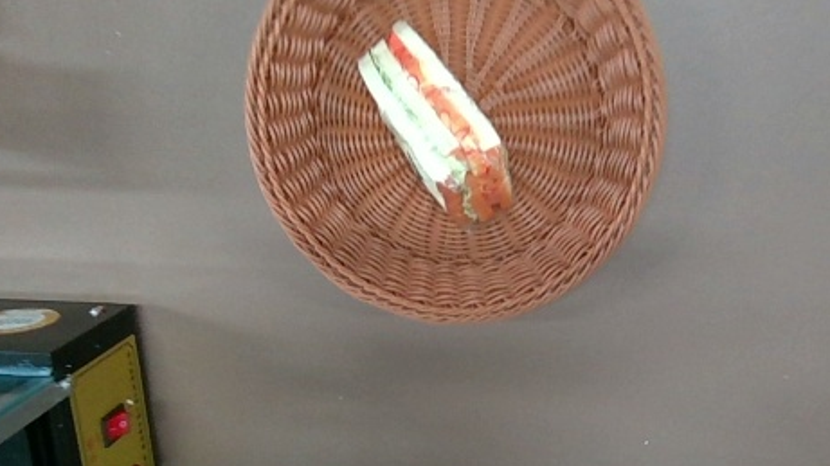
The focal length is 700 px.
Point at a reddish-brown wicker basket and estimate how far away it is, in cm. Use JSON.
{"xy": [528, 13], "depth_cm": 50.3}
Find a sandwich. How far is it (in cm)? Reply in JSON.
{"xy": [452, 144], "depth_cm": 42.3}
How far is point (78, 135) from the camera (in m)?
0.551
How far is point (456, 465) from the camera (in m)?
0.641
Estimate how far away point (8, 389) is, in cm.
48.8
